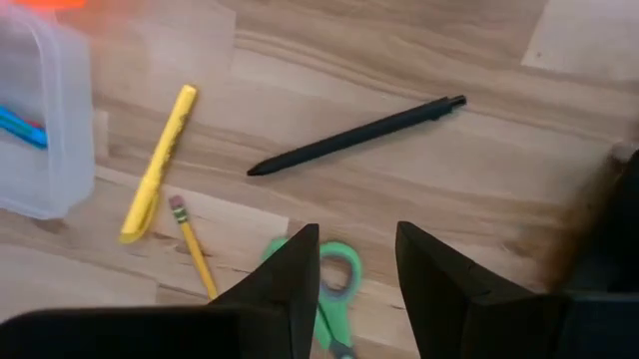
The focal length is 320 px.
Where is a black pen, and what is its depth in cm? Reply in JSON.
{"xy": [440, 108], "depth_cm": 18.7}
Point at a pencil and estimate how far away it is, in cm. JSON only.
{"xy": [176, 202], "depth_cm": 23.9}
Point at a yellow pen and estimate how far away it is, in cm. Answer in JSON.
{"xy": [141, 214], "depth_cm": 24.1}
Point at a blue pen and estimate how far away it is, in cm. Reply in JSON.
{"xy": [21, 129], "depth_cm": 22.5}
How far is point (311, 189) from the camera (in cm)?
22.3
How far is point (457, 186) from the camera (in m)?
0.207
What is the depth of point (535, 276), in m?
0.218
